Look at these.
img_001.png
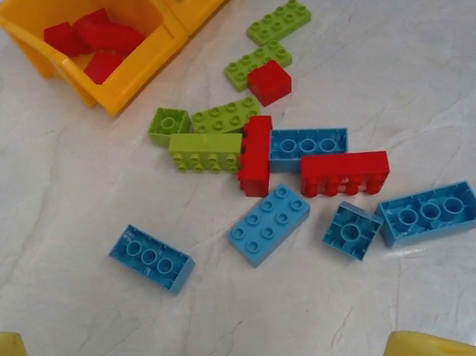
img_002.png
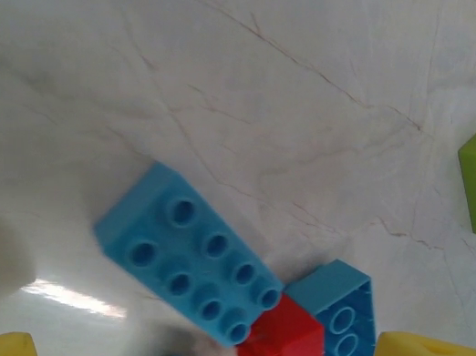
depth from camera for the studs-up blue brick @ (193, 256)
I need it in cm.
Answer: approximately 11.2 cm
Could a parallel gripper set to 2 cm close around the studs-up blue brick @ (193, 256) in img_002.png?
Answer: no
